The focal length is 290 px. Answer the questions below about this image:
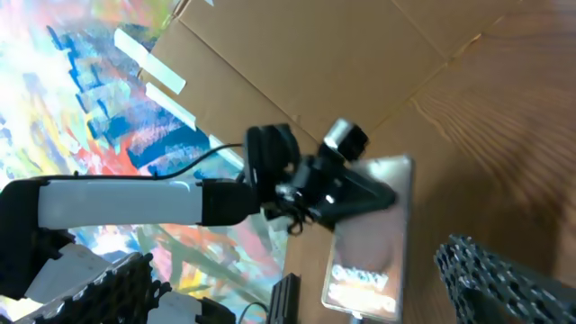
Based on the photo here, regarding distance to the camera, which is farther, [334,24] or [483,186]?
[334,24]

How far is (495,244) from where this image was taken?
314 millimetres

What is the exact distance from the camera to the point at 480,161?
410mm

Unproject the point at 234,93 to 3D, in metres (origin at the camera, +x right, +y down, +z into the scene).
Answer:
(-0.143, -0.189, 0.821)

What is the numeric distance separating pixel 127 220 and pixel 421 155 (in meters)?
0.485

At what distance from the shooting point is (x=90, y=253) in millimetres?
372

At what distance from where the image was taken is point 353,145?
368mm

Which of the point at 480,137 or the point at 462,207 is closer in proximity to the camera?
the point at 462,207

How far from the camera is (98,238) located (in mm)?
1163

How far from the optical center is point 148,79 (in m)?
0.845

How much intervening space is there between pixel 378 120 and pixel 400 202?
54.6 centimetres

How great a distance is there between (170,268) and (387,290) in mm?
1139

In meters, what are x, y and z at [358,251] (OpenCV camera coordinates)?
(0.072, 0.089, 0.284)

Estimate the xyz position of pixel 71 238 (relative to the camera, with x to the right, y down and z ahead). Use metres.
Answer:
(-0.275, 0.100, 0.372)

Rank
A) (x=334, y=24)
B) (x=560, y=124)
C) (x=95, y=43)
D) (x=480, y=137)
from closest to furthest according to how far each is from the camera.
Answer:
(x=560, y=124) → (x=480, y=137) → (x=334, y=24) → (x=95, y=43)

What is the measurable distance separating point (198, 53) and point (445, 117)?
0.625 m

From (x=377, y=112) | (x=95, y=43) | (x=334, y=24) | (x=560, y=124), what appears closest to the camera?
(x=560, y=124)

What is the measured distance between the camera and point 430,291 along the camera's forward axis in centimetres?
33.9

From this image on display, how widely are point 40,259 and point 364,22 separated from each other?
73.2cm

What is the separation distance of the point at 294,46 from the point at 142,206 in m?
0.556

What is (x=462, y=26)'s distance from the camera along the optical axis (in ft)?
2.173

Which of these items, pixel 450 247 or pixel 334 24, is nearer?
pixel 450 247

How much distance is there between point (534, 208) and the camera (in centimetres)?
30.7
